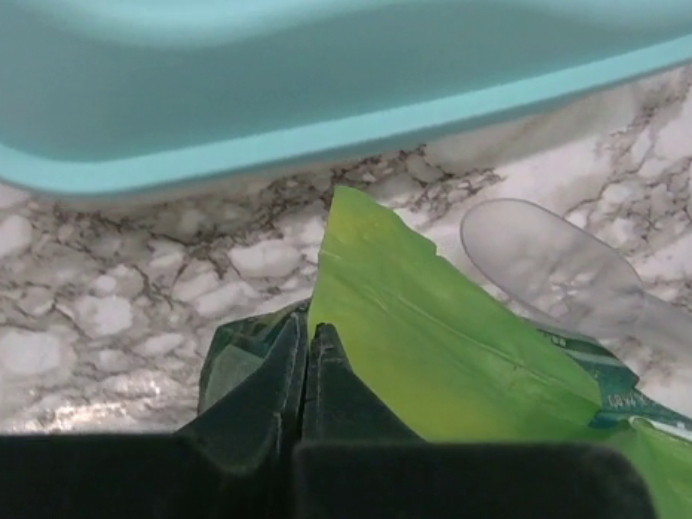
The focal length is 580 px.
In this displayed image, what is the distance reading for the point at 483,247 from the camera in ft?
1.216

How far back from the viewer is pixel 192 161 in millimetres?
245

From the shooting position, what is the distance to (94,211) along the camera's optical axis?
329mm

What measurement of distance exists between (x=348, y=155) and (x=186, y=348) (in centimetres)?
14.1

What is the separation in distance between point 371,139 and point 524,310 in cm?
16.7

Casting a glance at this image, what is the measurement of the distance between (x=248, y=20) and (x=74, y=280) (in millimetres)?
191

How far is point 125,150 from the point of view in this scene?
0.235 m

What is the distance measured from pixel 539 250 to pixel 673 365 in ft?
0.378

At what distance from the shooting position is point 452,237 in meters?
0.368

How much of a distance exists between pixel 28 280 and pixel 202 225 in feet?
0.322

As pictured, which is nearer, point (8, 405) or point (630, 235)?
point (8, 405)

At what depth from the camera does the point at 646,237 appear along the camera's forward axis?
1.302 ft

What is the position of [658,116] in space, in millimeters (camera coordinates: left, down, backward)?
(-227, -103, -423)

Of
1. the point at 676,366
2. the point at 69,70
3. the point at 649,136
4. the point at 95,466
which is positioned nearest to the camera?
the point at 95,466

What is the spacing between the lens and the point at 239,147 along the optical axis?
25.1cm

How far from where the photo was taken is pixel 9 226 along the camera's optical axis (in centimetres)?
31.8

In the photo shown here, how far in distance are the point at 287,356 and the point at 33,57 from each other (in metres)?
0.143

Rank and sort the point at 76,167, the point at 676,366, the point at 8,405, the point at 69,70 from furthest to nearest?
the point at 676,366 > the point at 8,405 > the point at 76,167 > the point at 69,70

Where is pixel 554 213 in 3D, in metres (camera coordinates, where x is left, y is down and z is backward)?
(-0.138, -0.030, -0.387)

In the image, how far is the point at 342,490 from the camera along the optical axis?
3.2 centimetres

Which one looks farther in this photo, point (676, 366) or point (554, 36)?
point (676, 366)

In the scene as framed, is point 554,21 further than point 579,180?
No

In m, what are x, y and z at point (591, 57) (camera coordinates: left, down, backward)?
(-0.125, -0.103, -0.297)
